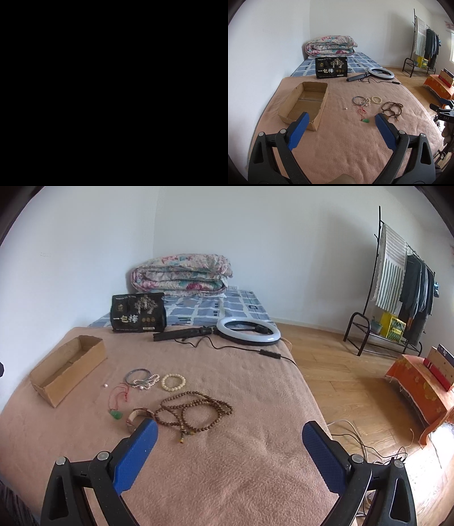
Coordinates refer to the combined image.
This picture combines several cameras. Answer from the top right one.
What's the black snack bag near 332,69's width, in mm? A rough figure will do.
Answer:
152
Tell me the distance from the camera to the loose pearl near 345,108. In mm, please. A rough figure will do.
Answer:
393
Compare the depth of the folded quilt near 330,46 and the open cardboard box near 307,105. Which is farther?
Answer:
folded quilt
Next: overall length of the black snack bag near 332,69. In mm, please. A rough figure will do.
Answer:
236
